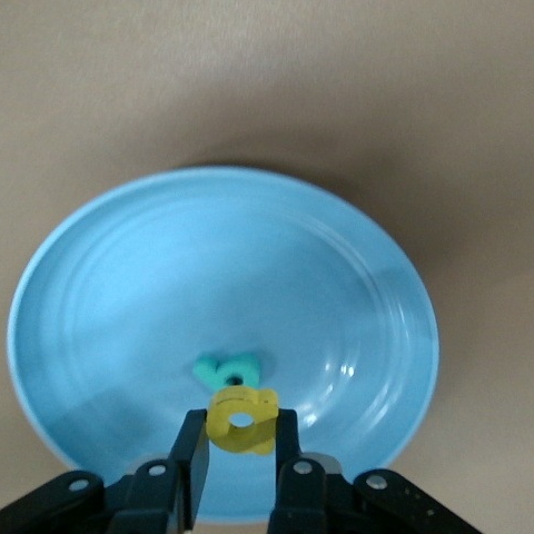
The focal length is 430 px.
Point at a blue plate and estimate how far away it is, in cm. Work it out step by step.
Position in the image: (186, 264)
Edge pixels: (9, 326), (434, 320)
Size in pixels = √((434 - 9)² + (326 - 320)²) = 425 px
Actual size ≈ 18.3 cm
Distance = focal length × actual size / size in pixels = 430 × 18.3 / 425 = 18.5 cm
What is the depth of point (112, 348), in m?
0.21
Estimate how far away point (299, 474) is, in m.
0.11
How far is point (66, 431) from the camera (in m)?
0.21
